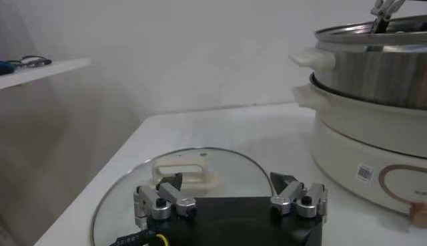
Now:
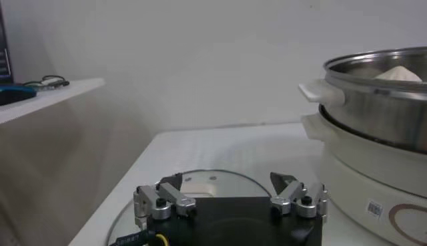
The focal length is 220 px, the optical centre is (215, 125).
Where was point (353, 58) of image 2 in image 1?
[344, 29]
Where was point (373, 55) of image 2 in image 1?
[364, 27]
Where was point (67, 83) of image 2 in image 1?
[49, 61]
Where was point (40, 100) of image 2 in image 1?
[19, 76]
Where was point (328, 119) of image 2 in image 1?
[319, 87]
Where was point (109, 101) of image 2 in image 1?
[96, 84]
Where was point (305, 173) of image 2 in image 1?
[296, 148]
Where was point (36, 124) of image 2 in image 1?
[20, 110]
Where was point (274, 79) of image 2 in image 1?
[265, 59]
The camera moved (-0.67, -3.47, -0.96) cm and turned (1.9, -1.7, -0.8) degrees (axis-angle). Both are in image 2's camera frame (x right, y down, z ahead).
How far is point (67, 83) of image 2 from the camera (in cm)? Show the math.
In image 1: (49, 61)
Lens distortion: small
Corrected for the turn = (49, 61) rotated by (-1.9, 1.7, 0.8) degrees = (61, 68)
Shift in y = 68 - 83 = -15 px
Pixels from centre = 68 - 125 = -57 px
Depth = (focal length × move down - pixels from centre × move ahead) / shift = (220 × (-3.47) - (-57) × (-0.96)) / (-15) = (-763.4 - 54.72) / (-15) = -818.12 / (-15) = 54.5 cm
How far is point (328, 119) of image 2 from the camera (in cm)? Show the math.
In image 1: (319, 87)
Lens distortion: small
Corrected for the turn = (319, 87) rotated by (-1.9, 1.7, 0.8) degrees = (327, 95)
Shift in y = 95 - 119 = -24 px
Pixels from centre = 95 - 125 = -30 px
Depth = (focal length × move down - pixels from centre × move ahead) / shift = (220 × (-3.47) - (-30) × (-0.96)) / (-24) = (-763.4 - 28.8) / (-24) = -792.2 / (-24) = 33.0 cm
